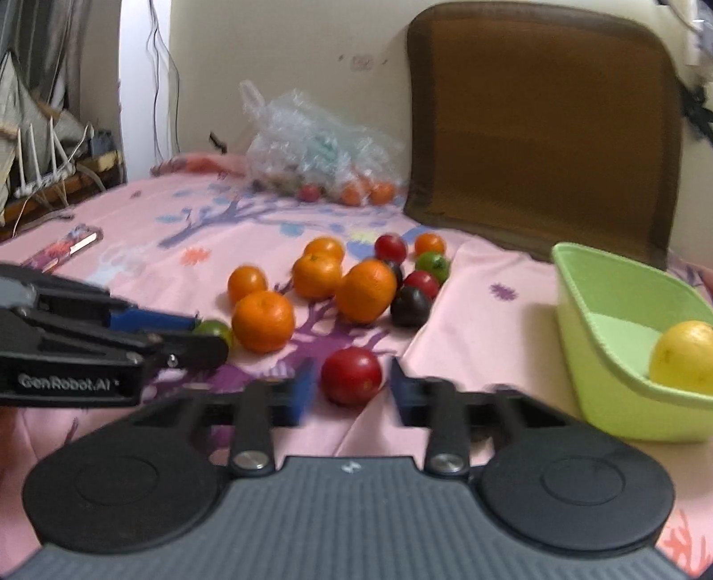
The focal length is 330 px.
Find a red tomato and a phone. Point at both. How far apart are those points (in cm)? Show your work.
Red tomato: at (351, 376), depth: about 15.2 cm
Phone: at (67, 246), depth: about 29.4 cm
Offset across the image: about 35.6 cm
Depth offset = 29.4 - 15.2 = 14.2 cm
Total distance = sqrt(offset across the image^2 + depth offset^2) = sqrt(35.6^2 + 14.2^2) = 38.3 cm
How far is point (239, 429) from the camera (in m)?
0.067
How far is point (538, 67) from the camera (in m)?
0.292
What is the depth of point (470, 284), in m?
0.265
